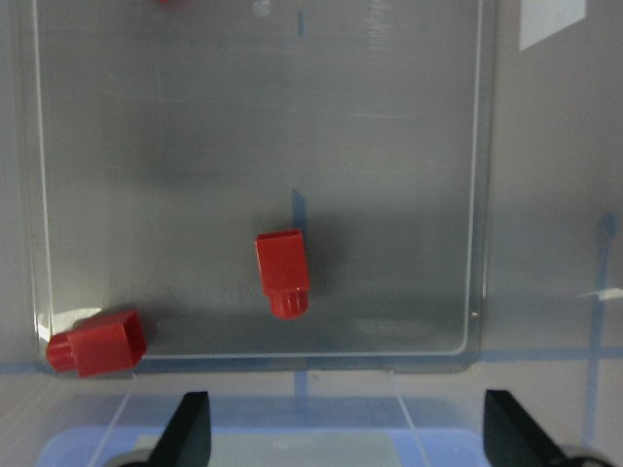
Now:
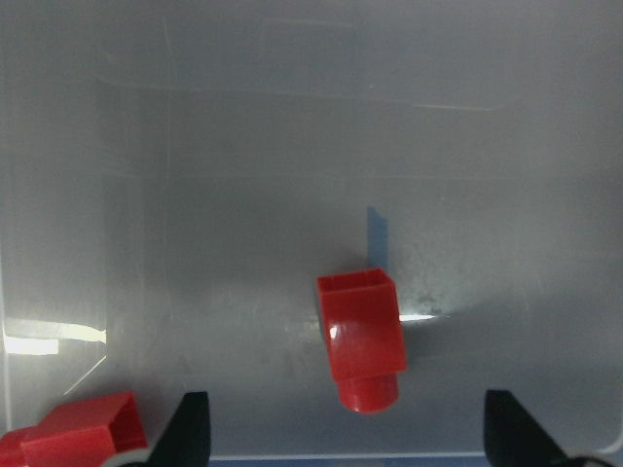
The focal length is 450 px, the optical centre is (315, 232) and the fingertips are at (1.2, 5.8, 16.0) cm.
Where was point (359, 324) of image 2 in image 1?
[280, 260]
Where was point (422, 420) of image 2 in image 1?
[329, 329]
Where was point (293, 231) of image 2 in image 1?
[242, 205]
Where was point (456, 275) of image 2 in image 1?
[350, 234]
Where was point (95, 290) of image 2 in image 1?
[109, 247]
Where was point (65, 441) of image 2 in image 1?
[96, 333]
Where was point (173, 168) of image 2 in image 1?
[162, 162]
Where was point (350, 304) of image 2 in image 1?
[274, 247]
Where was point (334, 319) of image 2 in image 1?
[264, 257]
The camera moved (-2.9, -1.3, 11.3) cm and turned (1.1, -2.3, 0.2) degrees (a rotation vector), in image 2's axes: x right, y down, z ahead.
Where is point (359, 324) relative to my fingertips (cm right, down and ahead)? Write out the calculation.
Match in image 1: (280, 260)
Lens distortion: small
With the camera's turn undone = (280, 260) rotated by (-1.1, 2.3, -0.2) degrees = (298, 269)
Shift in x = 298 - 359 = -61 px
Pixels from centre = 298 - 315 = -17 px
Depth = (focal length × move right - pixels from centre × move ahead) / shift = (450 × (-2.9) - (-17) × 11.3) / (-61) = (-1305 - (-192.1)) / (-61) = -1112.9 / (-61) = 18.2 cm
Right of the camera = (x - centre x) × depth / focal length = (359 - 315) × 18.2 / 450 = 1.8 cm
Down from the camera = (y - centre y) × depth / focal length = (324 - 232) × 18.2 / 450 = 3.7 cm
Offset = (right, down, depth) - fingertips = (1.8, 3.7, 18.2) - (1.2, 5.8, 16.0) = (0.6, -2.1, 2.2) cm
Is that point where the fingertips would close? no
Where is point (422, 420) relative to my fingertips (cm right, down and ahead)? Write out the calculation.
Match in image 1: (329, 329)
Lens distortion: small
With the camera's turn undone = (329, 329) rotated by (-1.1, 2.3, -0.2) degrees = (348, 338)
Shift in y = 338 - 420 = -82 px
Pixels from centre = 338 - 232 = 106 px
Depth = (focal length × move down - pixels from centre × move ahead) / shift = (450 × (-1.3) - 106 × 11.3) / (-82) = (-585 - 1197.8) / (-82) = -1782.8 / (-82) = 21.7 cm
Right of the camera = (x - centre x) × depth / focal length = (422 - 315) × 21.7 / 450 = 5.2 cm
Down from the camera = (y - centre y) × depth / focal length = (420 - 232) × 21.7 / 450 = 9.1 cm
Offset = (right, down, depth) - fingertips = (5.2, 9.1, 21.7) - (1.2, 5.8, 16.0) = (4.0, 3.3, 5.7) cm
Is that point where the fingertips would close? no
